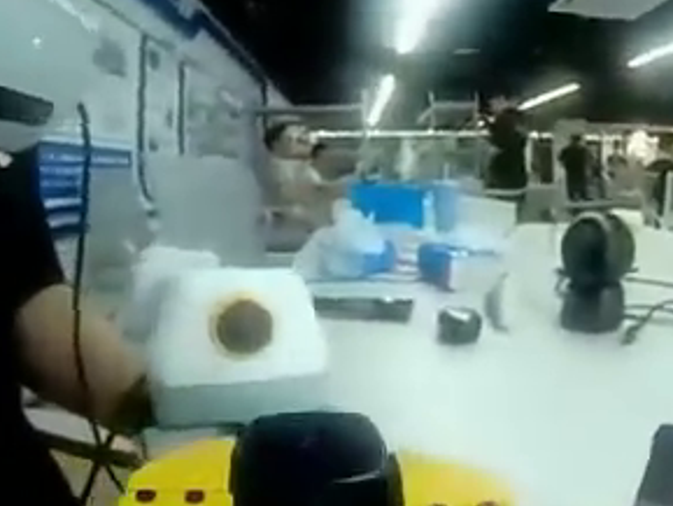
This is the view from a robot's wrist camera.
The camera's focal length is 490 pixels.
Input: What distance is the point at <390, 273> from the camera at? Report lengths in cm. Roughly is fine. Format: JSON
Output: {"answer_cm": 87}
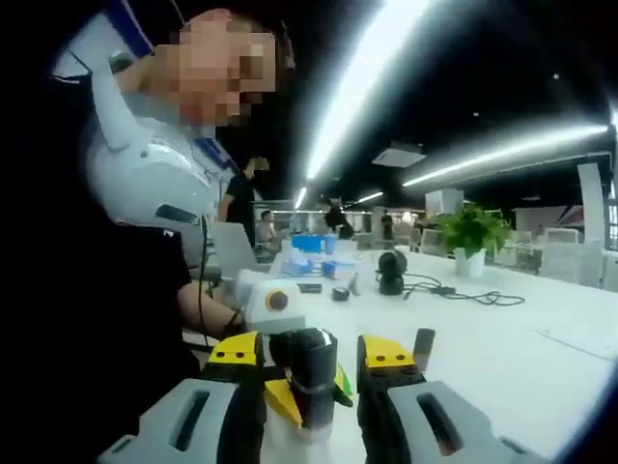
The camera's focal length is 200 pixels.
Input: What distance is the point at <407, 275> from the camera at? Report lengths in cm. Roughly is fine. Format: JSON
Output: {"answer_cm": 81}
